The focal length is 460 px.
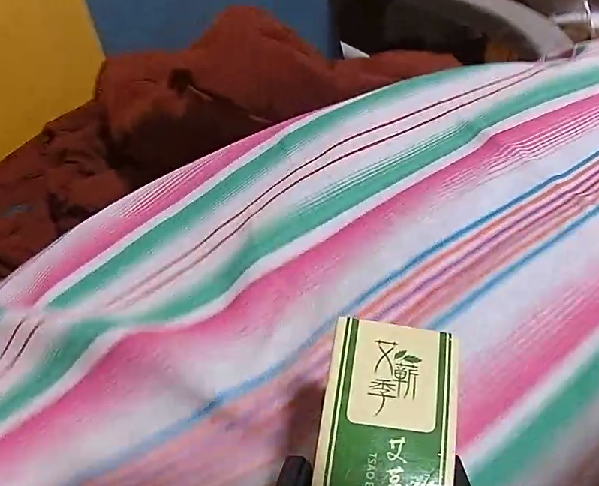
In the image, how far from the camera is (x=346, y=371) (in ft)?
0.311

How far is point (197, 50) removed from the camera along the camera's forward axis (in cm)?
28.4

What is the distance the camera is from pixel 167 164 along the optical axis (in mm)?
347

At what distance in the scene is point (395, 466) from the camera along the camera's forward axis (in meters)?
0.082

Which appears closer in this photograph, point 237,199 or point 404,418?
point 404,418

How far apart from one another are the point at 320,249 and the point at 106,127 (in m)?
0.367

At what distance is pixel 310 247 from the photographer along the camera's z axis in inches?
7.41

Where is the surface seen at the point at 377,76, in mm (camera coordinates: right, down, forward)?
(44, -105, 271)

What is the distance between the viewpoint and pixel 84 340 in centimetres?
16.9

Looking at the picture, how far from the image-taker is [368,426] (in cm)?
8.7

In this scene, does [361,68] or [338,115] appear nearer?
[338,115]

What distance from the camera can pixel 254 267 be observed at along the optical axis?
7.37 inches

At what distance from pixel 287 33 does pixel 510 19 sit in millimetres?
290

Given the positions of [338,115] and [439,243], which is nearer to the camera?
[439,243]

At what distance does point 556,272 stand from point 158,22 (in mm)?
657

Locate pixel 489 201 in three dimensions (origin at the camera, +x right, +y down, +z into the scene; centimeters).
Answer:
(8.3, -2.1, 19.4)

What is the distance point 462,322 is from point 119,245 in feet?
0.512

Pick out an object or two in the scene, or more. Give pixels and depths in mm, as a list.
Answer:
- striped cloth (532, 211): 188 mm
- green box (382, 467): 82 mm
